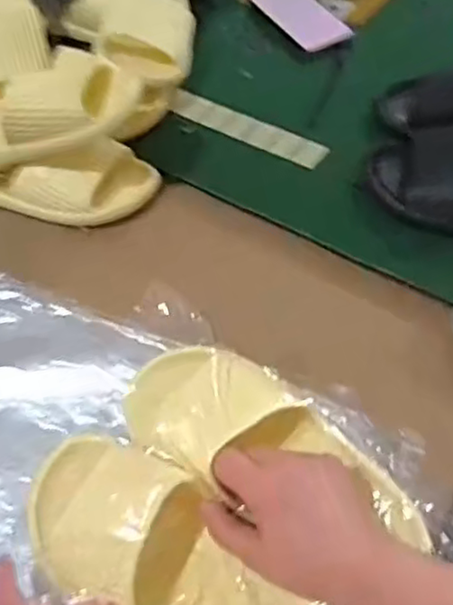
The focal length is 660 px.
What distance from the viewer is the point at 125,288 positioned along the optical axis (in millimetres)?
676

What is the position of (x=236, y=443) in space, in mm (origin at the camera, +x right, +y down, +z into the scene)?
(7, 95, 465)

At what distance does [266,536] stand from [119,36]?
545 millimetres

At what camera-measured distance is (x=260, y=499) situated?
1.428 ft

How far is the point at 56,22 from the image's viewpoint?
849 mm

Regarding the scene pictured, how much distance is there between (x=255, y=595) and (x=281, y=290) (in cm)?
27.3

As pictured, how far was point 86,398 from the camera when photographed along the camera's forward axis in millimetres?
567

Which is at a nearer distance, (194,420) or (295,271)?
(194,420)

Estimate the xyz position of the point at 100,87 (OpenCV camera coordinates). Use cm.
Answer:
(-12.4, -21.3, 64.5)

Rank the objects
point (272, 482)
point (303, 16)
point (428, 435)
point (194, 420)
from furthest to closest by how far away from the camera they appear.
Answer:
point (303, 16)
point (428, 435)
point (194, 420)
point (272, 482)

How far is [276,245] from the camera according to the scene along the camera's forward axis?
66.4 cm

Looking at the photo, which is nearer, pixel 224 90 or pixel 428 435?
pixel 428 435

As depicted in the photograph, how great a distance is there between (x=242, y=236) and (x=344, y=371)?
0.187 m

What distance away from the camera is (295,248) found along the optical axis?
656mm

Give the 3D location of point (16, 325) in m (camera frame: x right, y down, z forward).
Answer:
(-0.189, 0.019, 0.613)

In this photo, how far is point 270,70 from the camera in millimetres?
782

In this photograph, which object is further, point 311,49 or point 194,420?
point 311,49

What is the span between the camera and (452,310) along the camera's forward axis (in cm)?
56.9

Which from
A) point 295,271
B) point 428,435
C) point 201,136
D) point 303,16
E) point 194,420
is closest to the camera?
point 194,420

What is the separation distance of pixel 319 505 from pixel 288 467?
0.030 metres

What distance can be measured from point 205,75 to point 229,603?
22.56 inches

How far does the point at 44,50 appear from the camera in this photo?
75.3cm

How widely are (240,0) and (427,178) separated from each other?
399 millimetres
